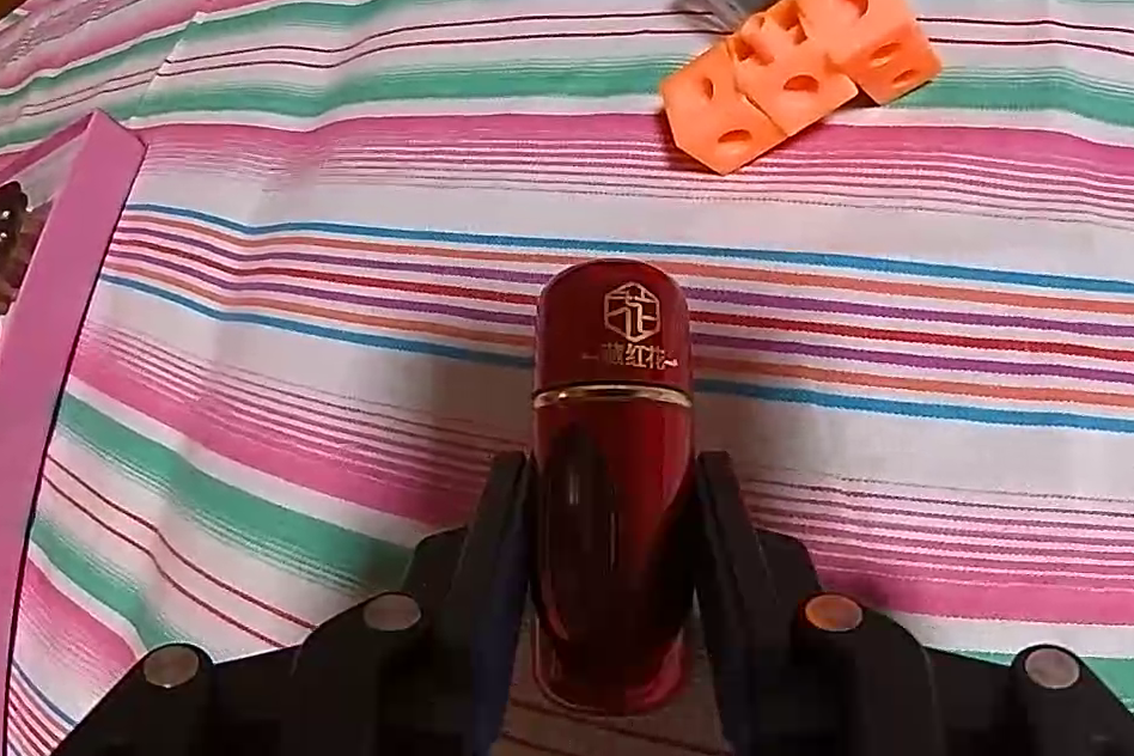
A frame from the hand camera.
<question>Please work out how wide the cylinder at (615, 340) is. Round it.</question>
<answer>It's about 1 inch across.</answer>
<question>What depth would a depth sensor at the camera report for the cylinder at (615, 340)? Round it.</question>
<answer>Maybe 4 inches.</answer>
